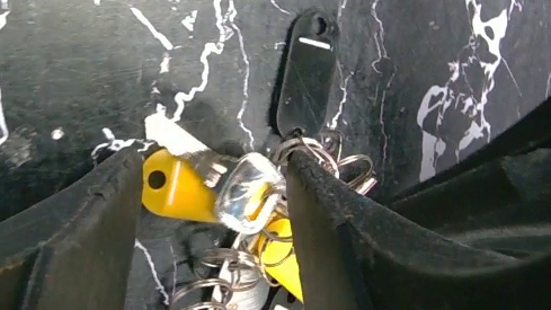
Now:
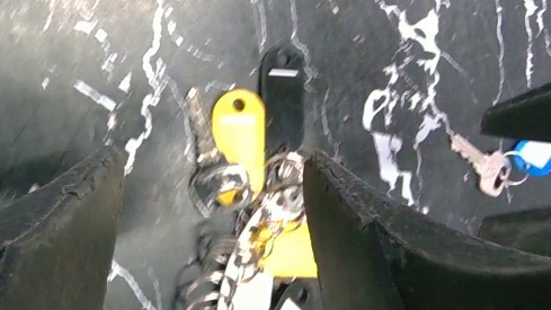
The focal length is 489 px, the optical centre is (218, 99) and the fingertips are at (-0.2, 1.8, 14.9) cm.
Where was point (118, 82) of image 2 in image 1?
[183, 17]
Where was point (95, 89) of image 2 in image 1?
[151, 22]
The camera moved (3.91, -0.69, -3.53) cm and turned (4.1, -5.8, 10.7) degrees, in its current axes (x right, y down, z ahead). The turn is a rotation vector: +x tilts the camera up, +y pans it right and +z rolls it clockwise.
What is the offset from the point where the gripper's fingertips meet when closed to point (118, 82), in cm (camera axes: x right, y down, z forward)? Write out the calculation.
Same point in image 1: (183, 17)
Lens distortion: small
Corrected for the turn = (183, 17) rotated by (-4.1, 5.8, -10.7) degrees = (221, 56)
Shift in x = 221 - 118 = 103 px
Pixels from centre = 221 - 218 = 3 px
Depth = (focal length · move right - pixels from centre · move ahead) / shift = (489 · 3.91 - 3 · (-3.53)) / 103 = (1911.99 - (-10.59)) / 103 = 1922.58 / 103 = 18.7 cm
Right of the camera = (x - centre x) · depth / focal length = (118 - 218) · 18.7 / 489 = -3.8 cm
Down from the camera = (y - centre y) · depth / focal length = (82 - 99) · 18.7 / 489 = -0.7 cm
From the fingertips = (right, down, depth) - fingertips = (-3.8, -0.7, 18.7) - (-0.2, 1.8, 14.9) = (-3.6, -2.5, 3.8) cm
Would the fingertips close on that exact spot? no
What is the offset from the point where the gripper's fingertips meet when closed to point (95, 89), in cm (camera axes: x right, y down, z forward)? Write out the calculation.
Same point in image 1: (151, 22)
Lens distortion: small
Corrected for the turn = (151, 22) rotated by (-4.1, 5.8, -10.7) degrees = (191, 67)
Shift in x = 191 - 95 = 96 px
Pixels from centre = 191 - 218 = -27 px
Depth = (focal length · move right - pixels from centre · move ahead) / shift = (489 · 3.91 - (-27) · (-3.53)) / 96 = (1911.99 - 95.31) / 96 = 1816.68 / 96 = 18.9 cm
Right of the camera = (x - centre x) · depth / focal length = (95 - 218) · 18.9 / 489 = -4.8 cm
Down from the camera = (y - centre y) · depth / focal length = (89 - 99) · 18.9 / 489 = -0.4 cm
From the fingertips = (right, down, depth) - fingertips = (-4.8, -0.4, 18.9) - (-0.2, 1.8, 14.9) = (-4.6, -2.2, 4.0) cm
Would the fingertips close on that exact spot? no
